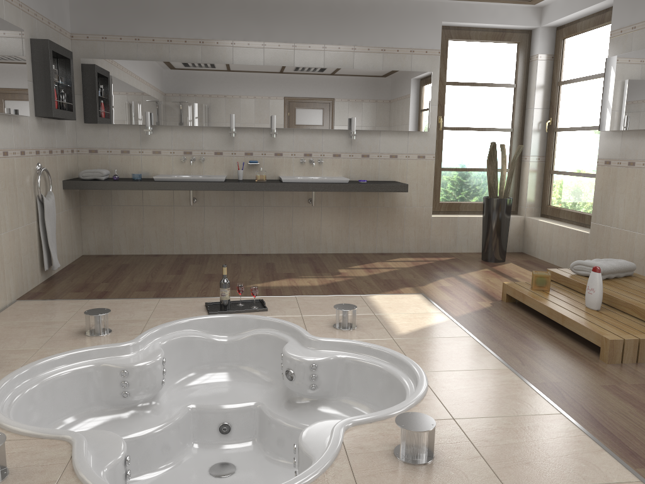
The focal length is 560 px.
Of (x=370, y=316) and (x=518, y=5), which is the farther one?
(x=518, y=5)

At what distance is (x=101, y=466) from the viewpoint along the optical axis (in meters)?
2.06

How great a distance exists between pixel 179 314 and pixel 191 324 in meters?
0.19

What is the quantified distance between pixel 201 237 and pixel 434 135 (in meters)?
2.67

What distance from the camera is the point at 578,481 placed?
6.36ft

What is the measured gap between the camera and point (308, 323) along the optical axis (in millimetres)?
3602

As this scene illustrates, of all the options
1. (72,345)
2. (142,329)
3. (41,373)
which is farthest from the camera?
(142,329)

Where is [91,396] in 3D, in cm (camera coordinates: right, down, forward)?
(-125, 84, 302)

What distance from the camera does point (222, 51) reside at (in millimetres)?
5489

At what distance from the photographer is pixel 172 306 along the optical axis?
3919mm

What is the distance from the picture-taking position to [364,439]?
2.19m

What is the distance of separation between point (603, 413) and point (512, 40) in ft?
15.4

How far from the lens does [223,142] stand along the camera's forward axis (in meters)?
5.64

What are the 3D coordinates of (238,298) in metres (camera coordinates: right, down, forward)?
(-0.63, 0.42, 4.16)

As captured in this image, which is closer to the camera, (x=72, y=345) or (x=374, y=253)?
(x=72, y=345)

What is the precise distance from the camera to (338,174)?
5850 millimetres

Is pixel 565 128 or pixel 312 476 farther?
pixel 565 128

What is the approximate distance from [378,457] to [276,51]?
4461mm

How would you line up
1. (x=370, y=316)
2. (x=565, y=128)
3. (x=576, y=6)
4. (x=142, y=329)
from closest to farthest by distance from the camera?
(x=142, y=329), (x=370, y=316), (x=576, y=6), (x=565, y=128)

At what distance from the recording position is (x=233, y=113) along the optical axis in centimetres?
552

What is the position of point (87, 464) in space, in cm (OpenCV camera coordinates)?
(-82, 77, 195)

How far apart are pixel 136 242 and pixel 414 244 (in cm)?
292

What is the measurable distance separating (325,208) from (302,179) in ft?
1.96
